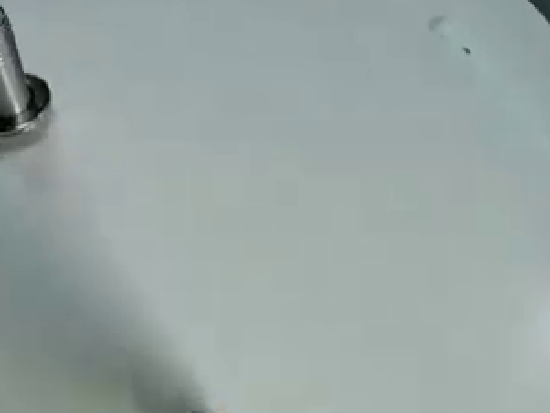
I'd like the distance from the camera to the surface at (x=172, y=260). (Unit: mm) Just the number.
145

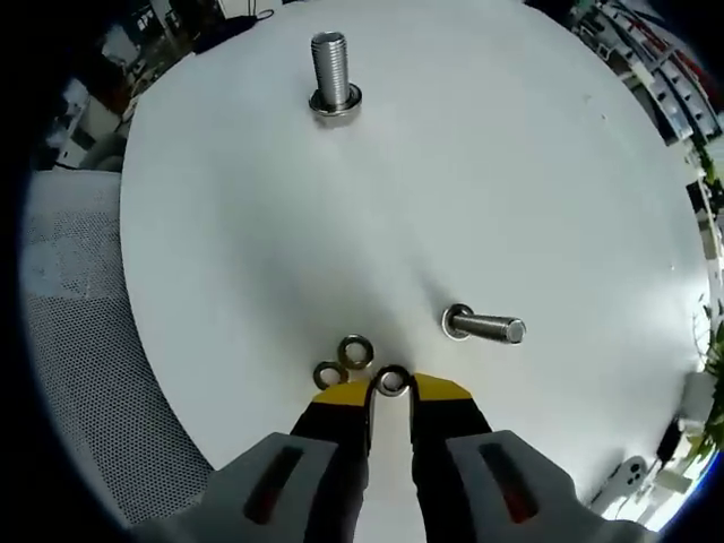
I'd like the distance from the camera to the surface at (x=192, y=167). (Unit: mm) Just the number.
130

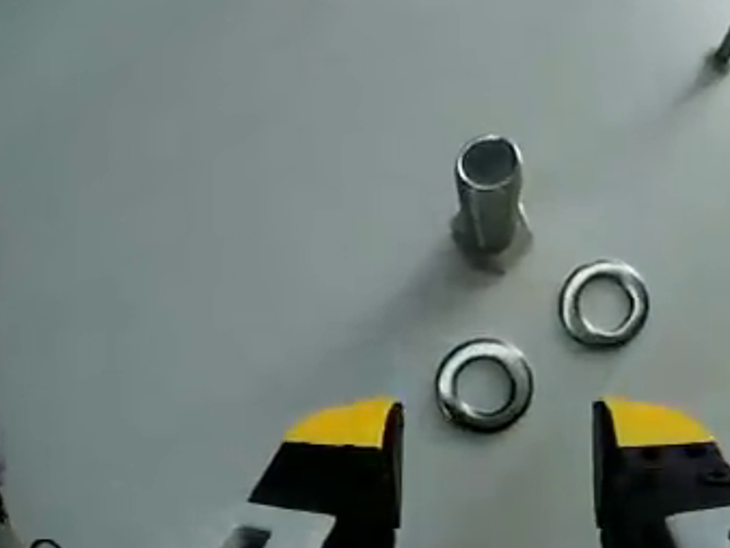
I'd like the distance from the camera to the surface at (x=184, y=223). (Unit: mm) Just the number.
217

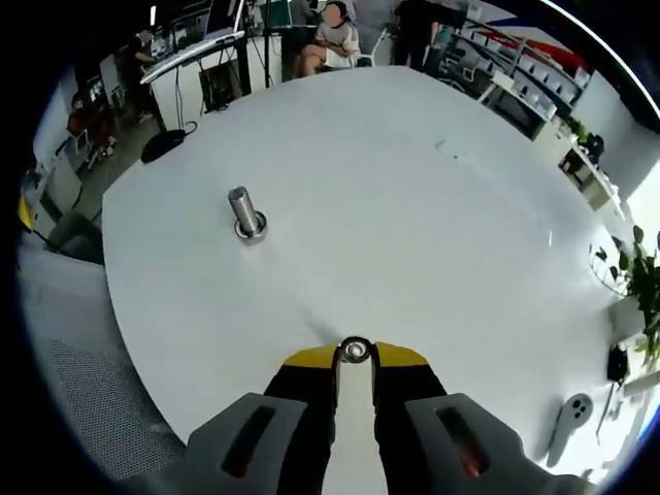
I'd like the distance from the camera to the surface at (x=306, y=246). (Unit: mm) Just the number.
223

